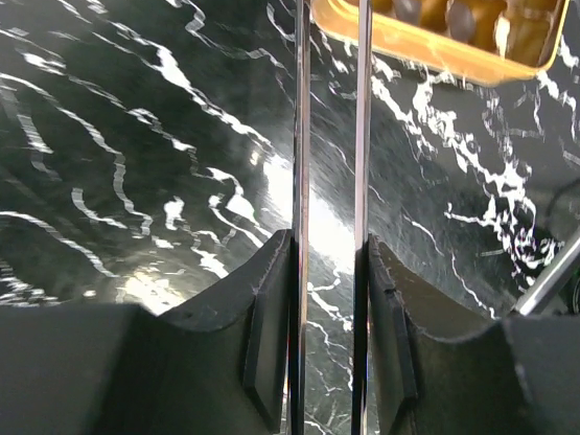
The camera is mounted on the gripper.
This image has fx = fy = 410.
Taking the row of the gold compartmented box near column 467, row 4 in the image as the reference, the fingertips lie below it.
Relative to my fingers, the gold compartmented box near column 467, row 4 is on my right.
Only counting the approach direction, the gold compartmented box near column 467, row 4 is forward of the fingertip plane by 0.228 metres.
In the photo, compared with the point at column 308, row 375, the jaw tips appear higher.
